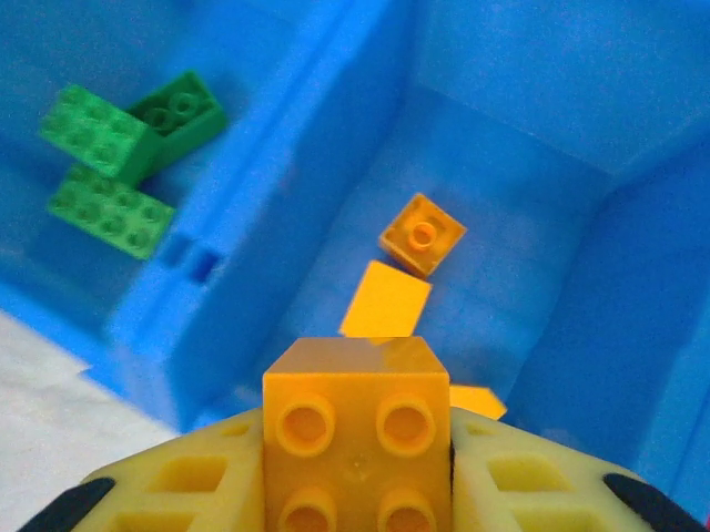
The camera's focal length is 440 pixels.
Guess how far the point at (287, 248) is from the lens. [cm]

Looks like 18.3 cm.

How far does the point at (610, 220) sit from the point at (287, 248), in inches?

Estimated: 6.5 in.

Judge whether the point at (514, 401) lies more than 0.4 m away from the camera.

no

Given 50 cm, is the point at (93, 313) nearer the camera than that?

yes

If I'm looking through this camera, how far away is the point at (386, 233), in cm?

Close to 22.4 cm.

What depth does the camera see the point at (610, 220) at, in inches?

Around 8.8 in.

